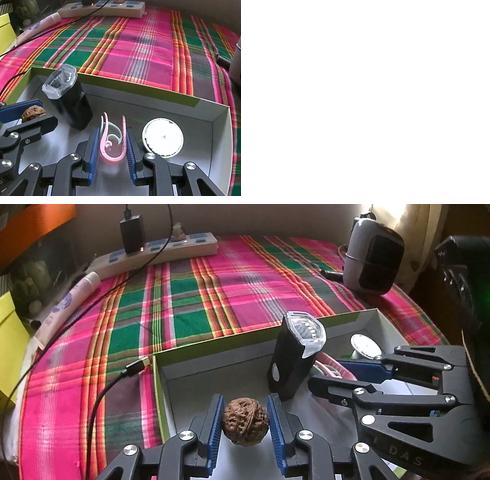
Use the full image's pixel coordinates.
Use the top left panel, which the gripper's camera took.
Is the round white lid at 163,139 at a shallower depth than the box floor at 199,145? Yep.
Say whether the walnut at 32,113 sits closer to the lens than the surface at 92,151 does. Nope.
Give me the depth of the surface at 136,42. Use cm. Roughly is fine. Approximately 22 centimeters.
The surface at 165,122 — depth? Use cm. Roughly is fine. Approximately 10 centimeters.
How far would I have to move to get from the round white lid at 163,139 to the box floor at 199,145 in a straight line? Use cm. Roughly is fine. Approximately 6 centimeters.
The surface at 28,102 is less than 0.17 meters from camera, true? Yep.
